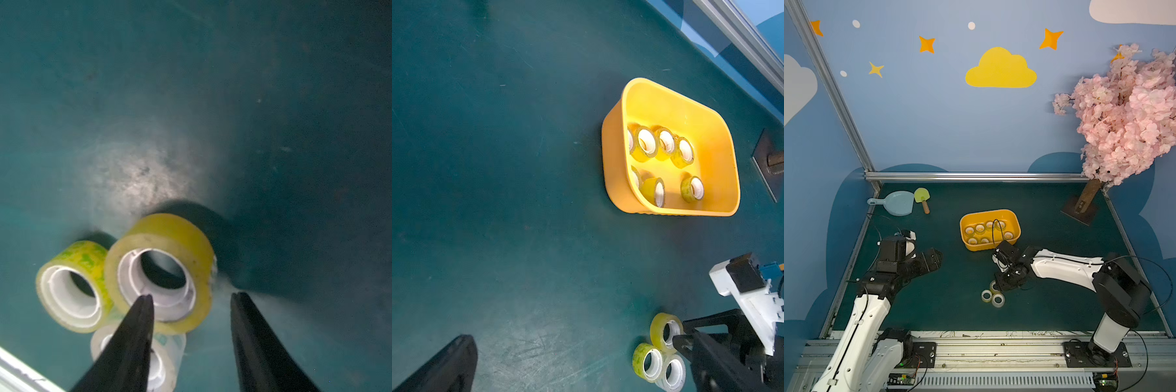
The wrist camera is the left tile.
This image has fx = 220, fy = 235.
<question>How far is the green-printed roll located at <81, 254> from the end effector fingertips? Answer in inches. Return JSON.</question>
<answer>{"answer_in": 2.3}</answer>
